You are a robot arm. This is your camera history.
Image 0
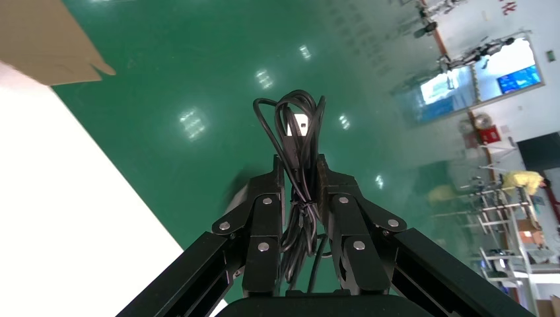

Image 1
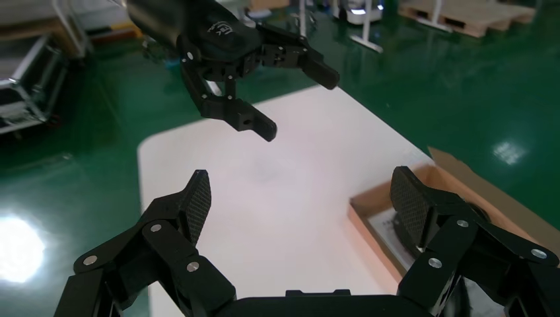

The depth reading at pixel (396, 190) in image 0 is 1.36 m.
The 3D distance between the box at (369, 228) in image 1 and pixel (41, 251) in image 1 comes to 1.58 m.
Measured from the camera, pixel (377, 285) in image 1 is 0.43 m away.
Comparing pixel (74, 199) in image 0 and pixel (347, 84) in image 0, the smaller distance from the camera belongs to pixel (74, 199) in image 0.
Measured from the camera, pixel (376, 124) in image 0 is 1.34 m away.
